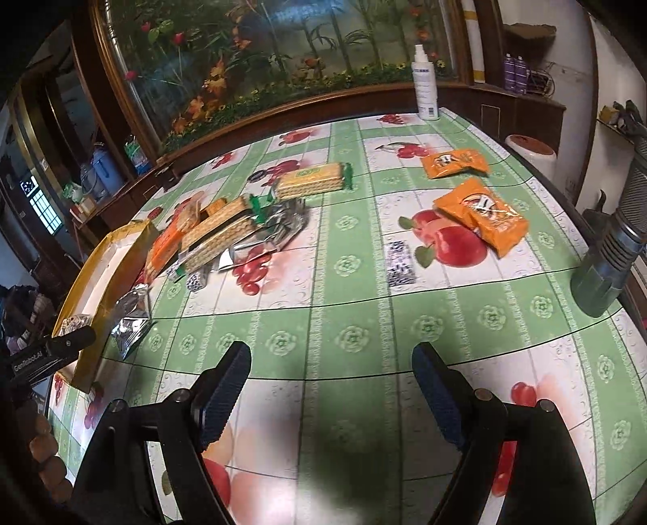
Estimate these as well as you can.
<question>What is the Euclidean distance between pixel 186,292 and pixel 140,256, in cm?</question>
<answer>15.6 cm</answer>
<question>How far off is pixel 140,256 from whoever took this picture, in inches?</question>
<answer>That's 11.9 in.</answer>
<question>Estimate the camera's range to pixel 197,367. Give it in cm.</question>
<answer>About 17.8 cm from the camera.</answer>
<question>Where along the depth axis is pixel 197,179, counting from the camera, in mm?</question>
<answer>I'd say 506 mm.</answer>
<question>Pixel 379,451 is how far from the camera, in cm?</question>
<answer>That's 11.5 cm.</answer>
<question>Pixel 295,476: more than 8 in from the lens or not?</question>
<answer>No</answer>
